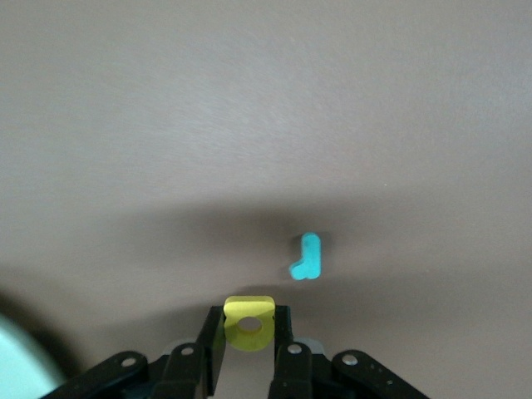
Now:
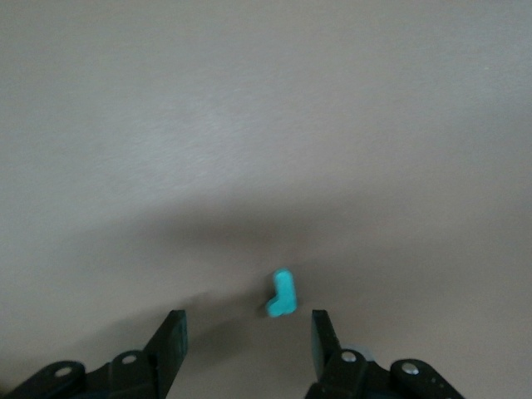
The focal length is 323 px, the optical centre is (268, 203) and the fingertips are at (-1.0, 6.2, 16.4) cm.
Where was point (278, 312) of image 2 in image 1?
[301, 276]
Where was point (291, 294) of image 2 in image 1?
[317, 260]
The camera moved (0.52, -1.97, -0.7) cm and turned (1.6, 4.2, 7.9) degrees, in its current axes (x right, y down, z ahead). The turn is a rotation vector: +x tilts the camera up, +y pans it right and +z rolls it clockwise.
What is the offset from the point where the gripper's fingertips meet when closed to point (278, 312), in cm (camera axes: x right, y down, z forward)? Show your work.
Match in image 1: (301, 276)
Lens distortion: small
With the camera's turn undone = (301, 276) rotated by (-1.6, -4.2, -7.9) degrees = (288, 281)
Disparity in y = 281 - 312 = -31 px
Pixels from centre = 281 - 203 = 78 px
Depth = (focal length · move down - pixels from centre · move ahead) / disparity = (323 · (-1.97) - 78 · (-0.7)) / (-31) = (-636.31 - (-54.6)) / (-31) = -581.71 / (-31) = 18.8 cm
Right of the camera = (x - centre x) · depth / focal length = (278 - 268) · 18.8 / 323 = 0.6 cm
Down from the camera = (y - centre y) · depth / focal length = (312 - 203) · 18.8 / 323 = 6.3 cm
Offset = (right, down, depth) - fingertips = (0.6, 6.3, 18.8) - (-1.0, 6.2, 16.4) = (1.6, 0.1, 2.4) cm
Would the fingertips close on that exact spot? no
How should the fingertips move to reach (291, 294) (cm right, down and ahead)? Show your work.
Match in image 1: (317, 260)
Lens distortion: small
With the camera's turn undone = (317, 260) rotated by (-1.6, -4.2, -7.9) degrees = (301, 263)
Disparity in y = 263 - 294 = -31 px
Pixels from centre = 263 - 203 = 60 px
Depth = (focal length · move down - pixels from centre · move ahead) / disparity = (323 · (-1.97) - 60 · (-0.7)) / (-31) = (-636.31 - (-42)) / (-31) = -594.31 / (-31) = 19.2 cm
Right of the camera = (x - centre x) · depth / focal length = (291 - 268) · 19.2 / 323 = 1.4 cm
Down from the camera = (y - centre y) · depth / focal length = (294 - 203) · 19.2 / 323 = 5.4 cm
Offset = (right, down, depth) - fingertips = (1.4, 5.4, 19.2) - (-1.0, 6.2, 16.4) = (2.4, -0.8, 2.8) cm
Would the fingertips close on that exact spot? no
